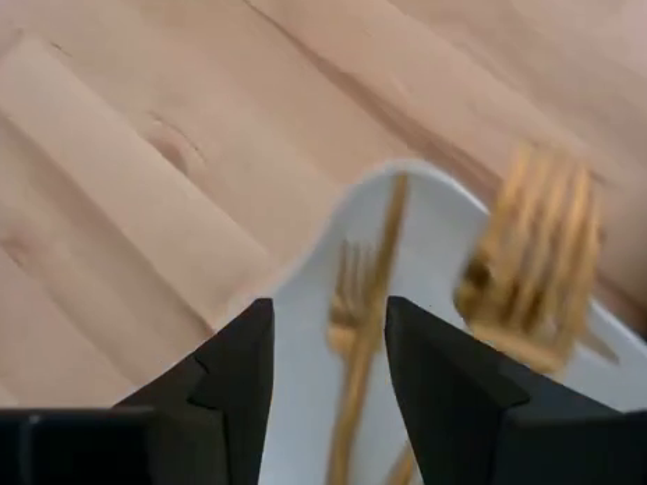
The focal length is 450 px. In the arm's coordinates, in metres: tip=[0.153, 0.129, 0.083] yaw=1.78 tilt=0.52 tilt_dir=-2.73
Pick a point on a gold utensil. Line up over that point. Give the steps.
Gold utensil: at (366, 264)
Spot straight below the gripper: (342, 309)
Error right in the picture: about 0.012 m
Error up in the picture: about 0.021 m
Picture right, in the arm's axes = (cos(yaw), sin(yaw)) = (cos(1.78), sin(1.78)) = (-0.208, 0.978)
Picture up, in the arm's axes = (-sin(yaw), cos(yaw)) = (-0.978, -0.208)
Move = error right * picture right + error up * picture up = 0.012 * (-0.208, 0.978) + 0.021 * (-0.978, -0.208) = (-0.023, 0.007) m
Target = tip + move = (0.153, 0.129) + (-0.023, 0.007) = (0.130, 0.136) m
Length of the move = sqrt((-0.023)^2 + 0.007^2) = 0.024 m
Already lined up (within 0.02 m)? 0.024 >= 0.02, so no
